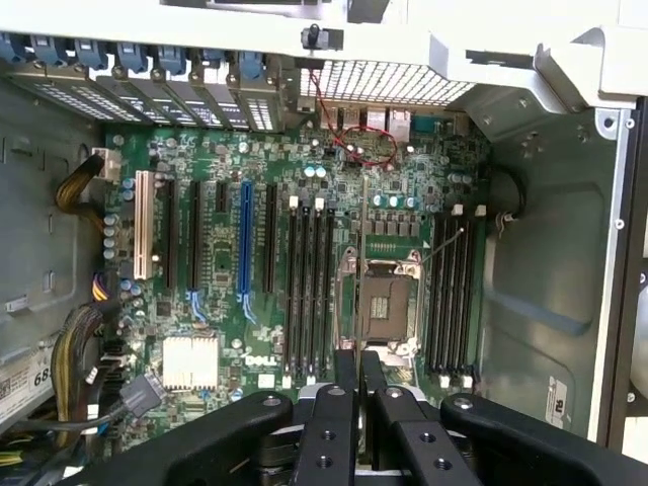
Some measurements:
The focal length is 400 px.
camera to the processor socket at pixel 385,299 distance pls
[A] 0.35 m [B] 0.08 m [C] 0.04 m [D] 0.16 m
[A] 0.35 m
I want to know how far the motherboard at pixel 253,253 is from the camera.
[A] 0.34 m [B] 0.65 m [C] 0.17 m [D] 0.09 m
[A] 0.34 m
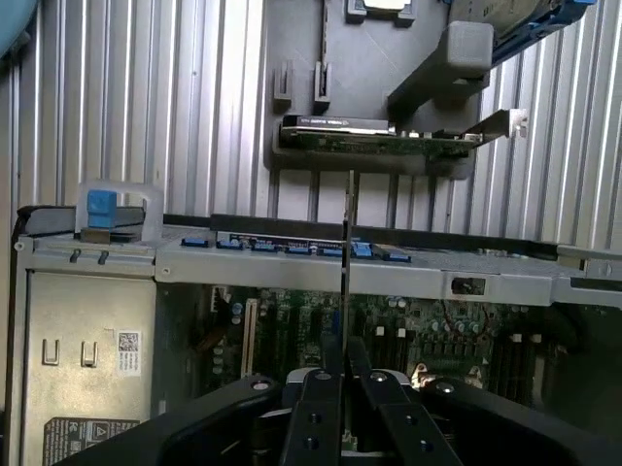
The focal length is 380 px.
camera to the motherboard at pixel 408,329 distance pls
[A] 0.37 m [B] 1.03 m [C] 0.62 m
[A] 0.37 m
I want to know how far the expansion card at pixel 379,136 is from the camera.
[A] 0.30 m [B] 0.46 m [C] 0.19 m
[A] 0.30 m
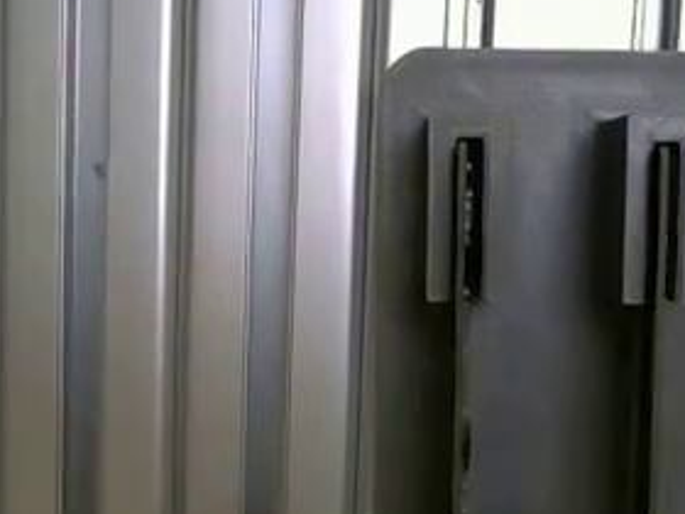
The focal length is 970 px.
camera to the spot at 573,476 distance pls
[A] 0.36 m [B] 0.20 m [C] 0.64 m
[B] 0.20 m
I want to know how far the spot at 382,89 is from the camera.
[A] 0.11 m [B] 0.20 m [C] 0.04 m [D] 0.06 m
[B] 0.20 m
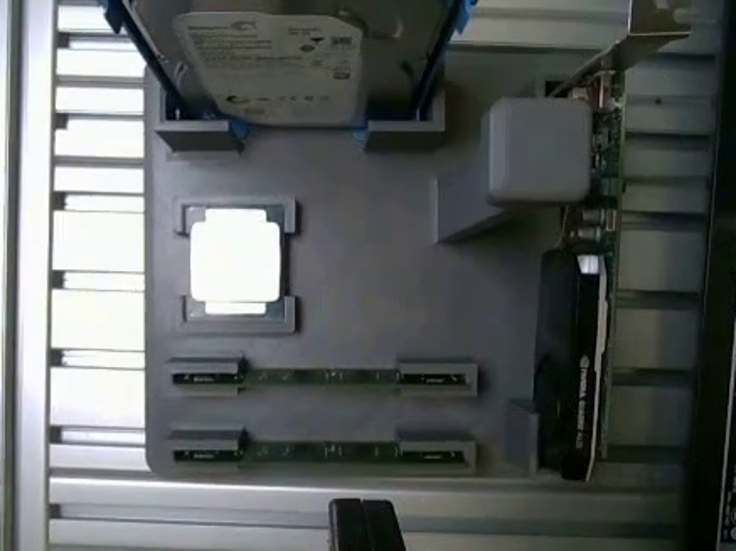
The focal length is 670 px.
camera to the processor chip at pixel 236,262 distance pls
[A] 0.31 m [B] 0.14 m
[A] 0.31 m
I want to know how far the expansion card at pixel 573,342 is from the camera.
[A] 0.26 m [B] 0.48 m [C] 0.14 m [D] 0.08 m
[A] 0.26 m
